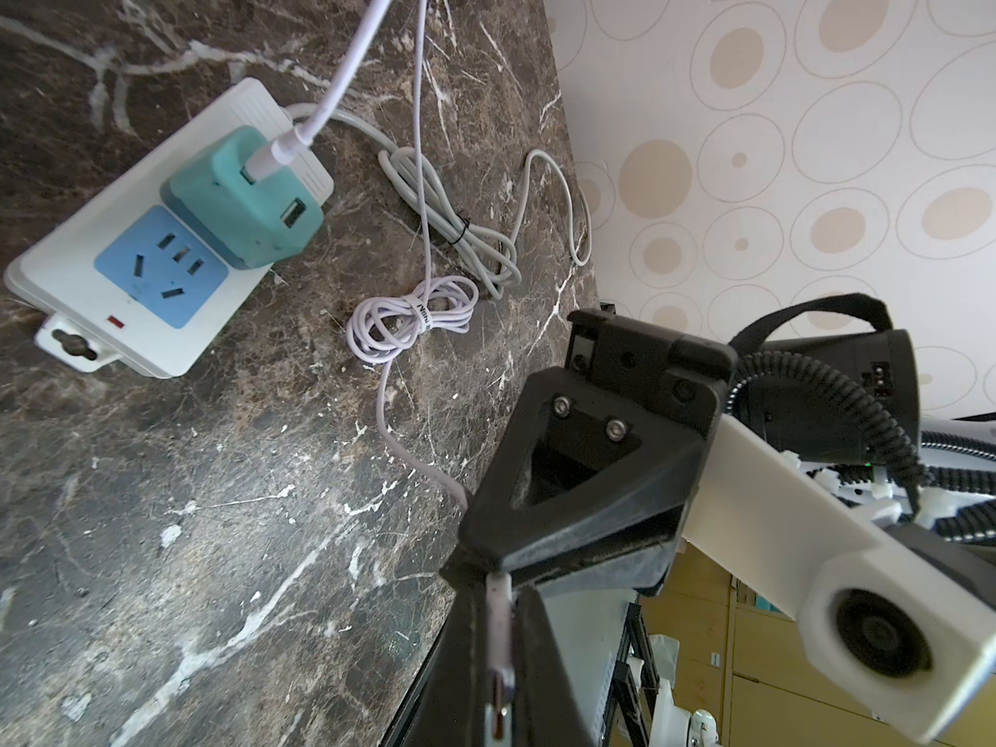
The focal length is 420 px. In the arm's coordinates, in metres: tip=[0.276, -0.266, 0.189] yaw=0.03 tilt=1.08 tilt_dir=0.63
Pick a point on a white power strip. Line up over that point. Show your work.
White power strip: pixel (99, 328)
Going straight down, the gripper lands at: (493, 608)
Gap right in the image ≈ -0.035 m
Gap up in the image ≈ 0.069 m
Image right, in the arm's axes = (cos(yaw), sin(yaw)) = (cos(0.03), sin(0.03)) = (1.000, 0.030)
Image up, in the arm's axes = (-sin(yaw), cos(yaw)) = (-0.030, 1.000)
Move = gap right × image right + gap up × image up = -0.035 × (1.000, 0.030) + 0.069 × (-0.030, 1.000) = (-0.037, 0.068) m
Goal = tip + move = (0.276, -0.266) + (-0.037, 0.068) = (0.239, -0.198) m
Distance to move = √((-0.037)² + 0.068²) = 0.077 m
Lined up before the move (within 0.02 m)? 0.077 ≥ 0.02, so no
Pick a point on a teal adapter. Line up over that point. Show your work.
Teal adapter: pixel (258, 221)
Going straight down, the gripper lands at: (493, 608)
Gap right in the image ≈ -0.003 m
Gap up in the image ≈ 0.105 m
Image right, in the arm's axes = (cos(yaw), sin(yaw)) = (cos(0.03), sin(0.03)) = (1.000, 0.030)
Image up, in the arm's axes = (-sin(yaw), cos(yaw)) = (-0.030, 1.000)
Move = gap right × image right + gap up × image up = -0.003 × (1.000, 0.030) + 0.105 × (-0.030, 1.000) = (-0.006, 0.105) m
Goal = tip + move = (0.276, -0.266) + (-0.006, 0.105) = (0.270, -0.161) m
Distance to move = √((-0.006)² + 0.105²) = 0.105 m
Lined up before the move (within 0.02 m)? 0.105 ≥ 0.02, so no
